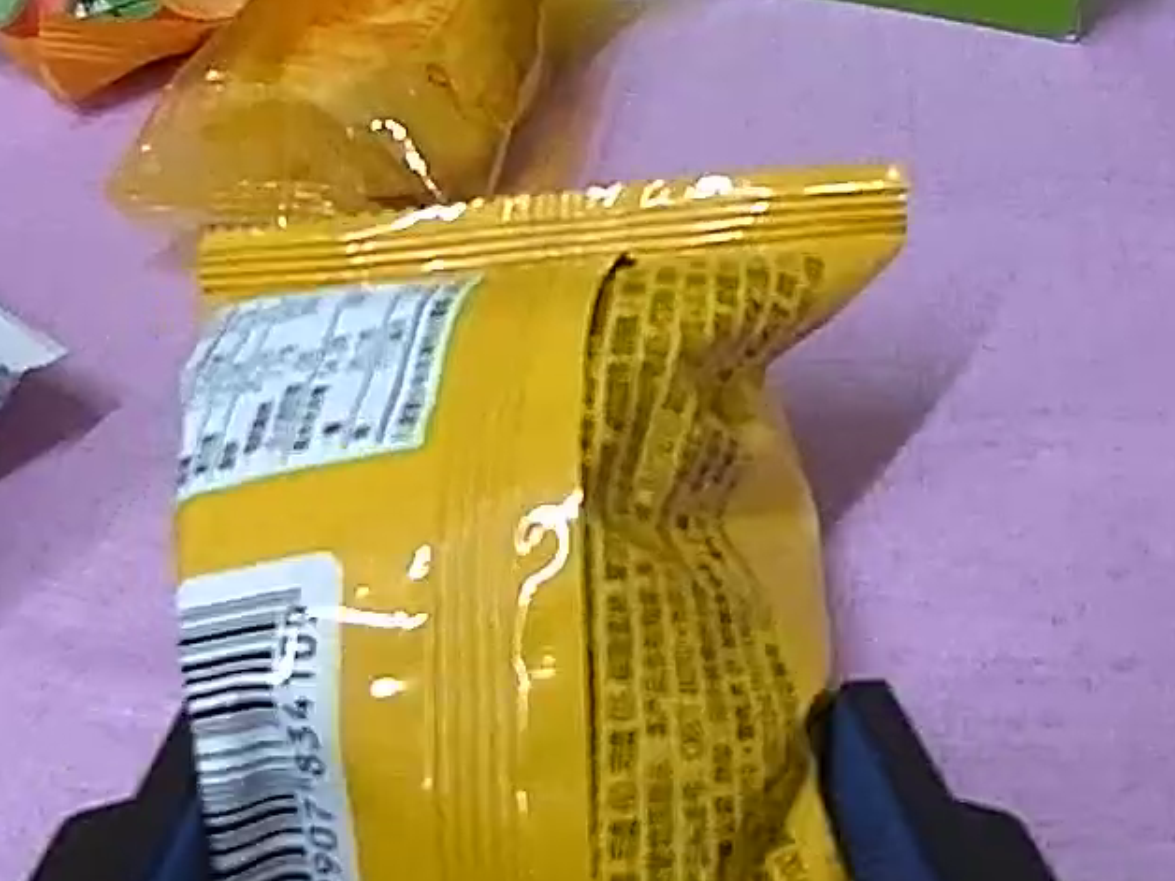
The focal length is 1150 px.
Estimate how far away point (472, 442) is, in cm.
10.8
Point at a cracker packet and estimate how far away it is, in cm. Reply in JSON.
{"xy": [382, 68], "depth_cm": 17.4}
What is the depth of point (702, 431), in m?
0.117
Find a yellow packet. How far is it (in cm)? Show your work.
Location: (496, 515)
Opposite edges: (181, 645), (827, 648)
Size in pixels = sqrt((827 - 181)**2 + (648 - 645)**2) = 646 px
Real size ~ 6.3 cm
Depth = focal length * real size / size in pixels = 1150 * 6.3 / 646 = 11.2 cm
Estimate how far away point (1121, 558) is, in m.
0.136
